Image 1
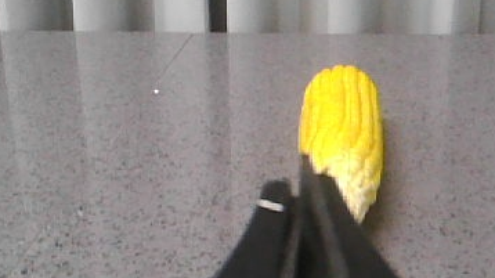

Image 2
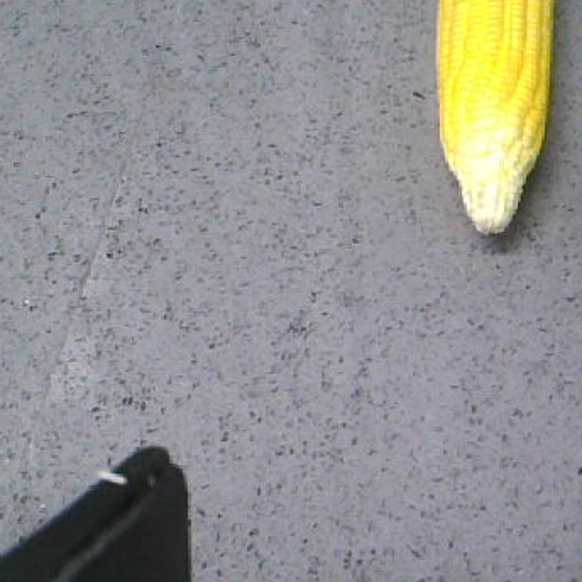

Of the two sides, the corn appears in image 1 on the right.
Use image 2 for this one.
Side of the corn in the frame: right.
